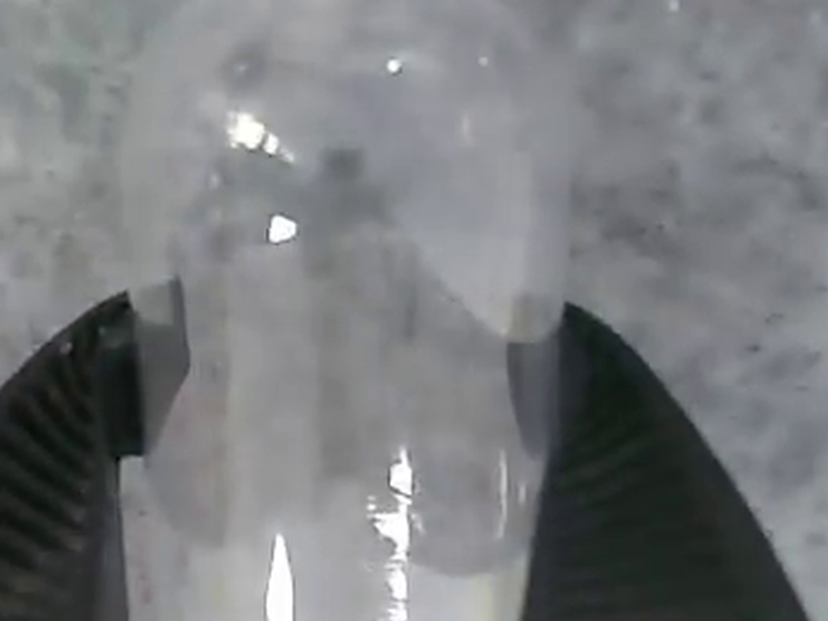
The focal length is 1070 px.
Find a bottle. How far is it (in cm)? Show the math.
Location: (348, 146)
Edges: (134, 255), (565, 255)
Size in pixels = 565 - 134 = 431 px
True size ≈ 4.9 cm
Distance from the camera = focal length × true size / size in pixels = 1070 × 4.9 / 431 = 12.2 cm
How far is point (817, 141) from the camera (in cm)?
12.6
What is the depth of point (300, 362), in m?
0.124
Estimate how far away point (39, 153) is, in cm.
12.2
